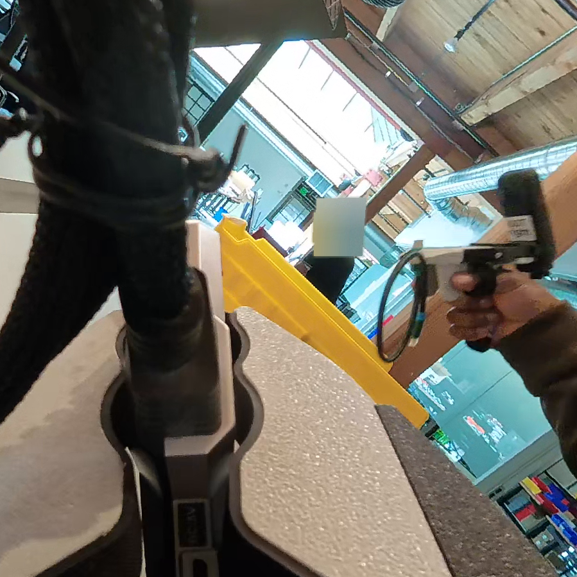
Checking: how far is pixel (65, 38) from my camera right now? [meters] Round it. Pixel (65, 38) sits about 0.04 m away.
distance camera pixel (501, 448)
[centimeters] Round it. I'd estimate 383 cm.
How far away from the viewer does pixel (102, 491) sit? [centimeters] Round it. Close to 7 cm.
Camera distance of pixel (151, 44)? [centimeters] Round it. Pixel (151, 44) sits about 5 cm away.
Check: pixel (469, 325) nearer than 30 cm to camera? No
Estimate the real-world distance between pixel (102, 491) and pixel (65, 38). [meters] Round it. It comes to 0.06 m.
